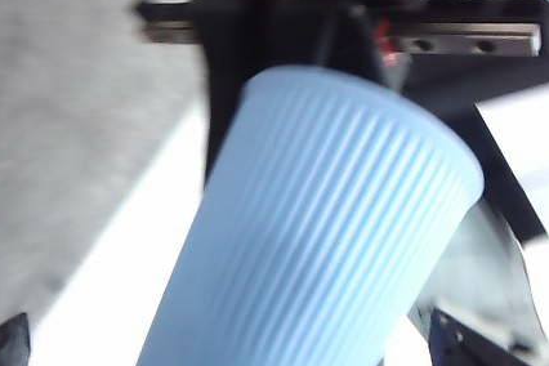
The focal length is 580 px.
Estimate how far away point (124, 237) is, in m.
0.369
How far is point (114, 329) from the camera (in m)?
0.337
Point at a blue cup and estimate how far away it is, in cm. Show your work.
Location: (340, 190)
Edge pixels: (191, 227), (384, 343)
Size in pixels = √((384 − 191)² + (343 − 227)²) = 225 px
Actual size ≈ 5.6 cm
Distance = focal length × actual size ÷ size in pixels = 580 × 5.6 ÷ 225 = 14.4 cm
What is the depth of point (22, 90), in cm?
34.5
